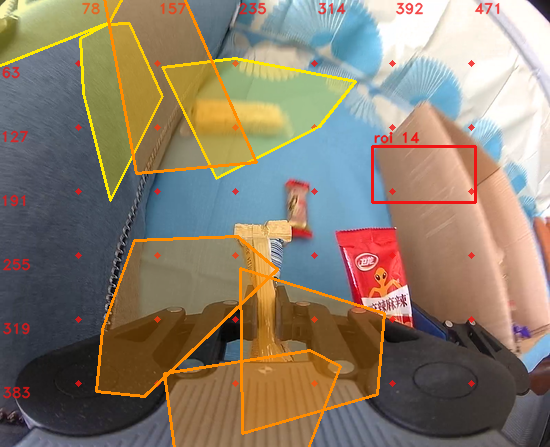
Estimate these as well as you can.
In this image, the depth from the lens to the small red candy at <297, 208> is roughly 0.255 meters.
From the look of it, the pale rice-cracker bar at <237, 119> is 0.271 meters from the camera.
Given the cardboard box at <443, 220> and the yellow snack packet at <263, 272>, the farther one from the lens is the cardboard box.
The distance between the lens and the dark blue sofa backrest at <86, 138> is 0.087 meters.
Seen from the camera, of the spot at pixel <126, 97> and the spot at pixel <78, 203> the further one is the spot at pixel <126, 97>.
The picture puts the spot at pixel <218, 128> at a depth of 0.273 meters.
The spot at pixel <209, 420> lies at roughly 0.041 meters from the camera.
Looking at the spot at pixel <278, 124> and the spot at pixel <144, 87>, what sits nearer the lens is the spot at pixel <144, 87>.
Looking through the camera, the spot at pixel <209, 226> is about 0.224 meters away.
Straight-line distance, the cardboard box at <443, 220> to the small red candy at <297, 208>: 0.165 meters.
